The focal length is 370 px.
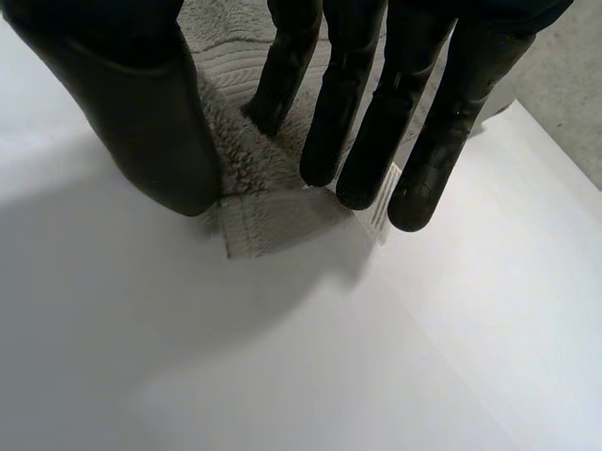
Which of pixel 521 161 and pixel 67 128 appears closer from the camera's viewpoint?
pixel 67 128

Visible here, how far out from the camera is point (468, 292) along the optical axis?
28.9 centimetres

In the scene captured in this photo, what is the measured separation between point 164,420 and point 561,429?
0.281 metres

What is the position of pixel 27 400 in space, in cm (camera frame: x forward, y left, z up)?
(14.0, 10.3, -6.8)

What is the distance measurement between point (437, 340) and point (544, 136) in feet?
1.447

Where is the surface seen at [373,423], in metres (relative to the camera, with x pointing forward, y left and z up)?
(0.200, -0.041, -0.109)

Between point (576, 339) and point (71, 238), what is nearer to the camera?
point (71, 238)

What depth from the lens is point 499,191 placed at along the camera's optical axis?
395 mm

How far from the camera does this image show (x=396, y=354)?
0.227 metres

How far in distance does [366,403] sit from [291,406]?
0.152 ft

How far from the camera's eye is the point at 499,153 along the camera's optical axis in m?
0.439

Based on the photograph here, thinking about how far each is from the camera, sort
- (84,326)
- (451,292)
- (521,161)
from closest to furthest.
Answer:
1. (84,326)
2. (451,292)
3. (521,161)

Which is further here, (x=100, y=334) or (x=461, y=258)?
(x=461, y=258)

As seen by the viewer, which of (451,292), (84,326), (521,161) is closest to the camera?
(84,326)

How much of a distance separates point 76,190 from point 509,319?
0.316m

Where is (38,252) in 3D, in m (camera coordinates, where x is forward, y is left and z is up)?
(0.161, 0.114, -0.013)

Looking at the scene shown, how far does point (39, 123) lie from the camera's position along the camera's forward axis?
0.618ft

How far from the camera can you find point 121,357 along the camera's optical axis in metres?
0.159

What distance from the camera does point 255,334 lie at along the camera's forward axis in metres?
0.190

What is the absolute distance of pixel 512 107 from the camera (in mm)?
530

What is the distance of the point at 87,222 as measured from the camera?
0.175 meters

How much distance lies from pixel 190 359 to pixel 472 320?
0.208 m

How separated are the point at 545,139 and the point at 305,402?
538 mm
